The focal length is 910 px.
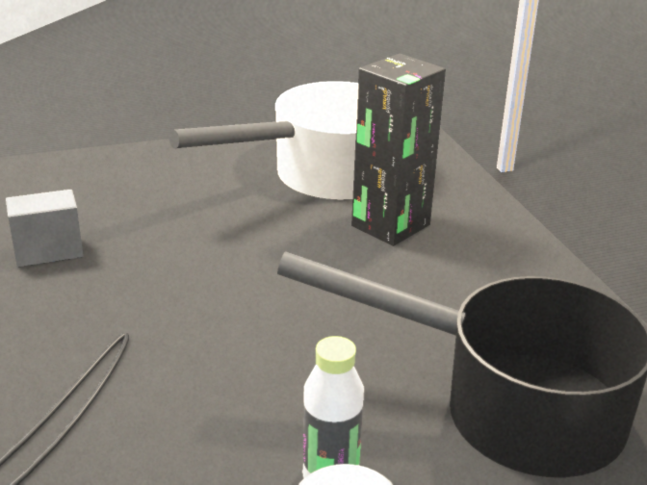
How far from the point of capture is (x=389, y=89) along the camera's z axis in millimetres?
998

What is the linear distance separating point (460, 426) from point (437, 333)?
0.484 feet

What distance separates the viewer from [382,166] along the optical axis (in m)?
1.05

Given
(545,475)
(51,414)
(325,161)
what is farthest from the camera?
(325,161)

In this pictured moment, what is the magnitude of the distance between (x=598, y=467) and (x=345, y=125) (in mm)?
669

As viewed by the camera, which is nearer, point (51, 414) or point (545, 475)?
point (545, 475)

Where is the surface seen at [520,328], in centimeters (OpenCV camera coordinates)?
(19.3, 8.5, 89.1)

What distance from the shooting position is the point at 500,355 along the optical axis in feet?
2.96

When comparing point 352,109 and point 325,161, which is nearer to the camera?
point 325,161

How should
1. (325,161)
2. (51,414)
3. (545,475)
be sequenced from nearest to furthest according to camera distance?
(545,475), (51,414), (325,161)

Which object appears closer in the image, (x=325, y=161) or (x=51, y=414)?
(x=51, y=414)

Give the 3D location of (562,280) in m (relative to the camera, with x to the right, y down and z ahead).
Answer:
(0.227, 0.036, 0.860)

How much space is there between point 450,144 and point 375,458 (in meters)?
0.65

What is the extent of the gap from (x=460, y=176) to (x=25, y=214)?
569 mm

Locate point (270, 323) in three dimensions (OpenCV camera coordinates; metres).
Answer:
(-0.055, 0.084, 0.950)

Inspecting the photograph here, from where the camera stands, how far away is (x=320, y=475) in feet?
2.04

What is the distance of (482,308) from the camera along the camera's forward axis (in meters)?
0.86

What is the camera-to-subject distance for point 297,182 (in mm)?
1191

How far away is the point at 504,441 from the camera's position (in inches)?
30.27

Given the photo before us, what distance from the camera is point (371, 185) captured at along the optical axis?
1073mm

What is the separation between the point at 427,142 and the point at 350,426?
43.6 cm

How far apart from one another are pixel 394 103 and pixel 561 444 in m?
0.42

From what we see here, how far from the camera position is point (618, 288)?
2428 millimetres
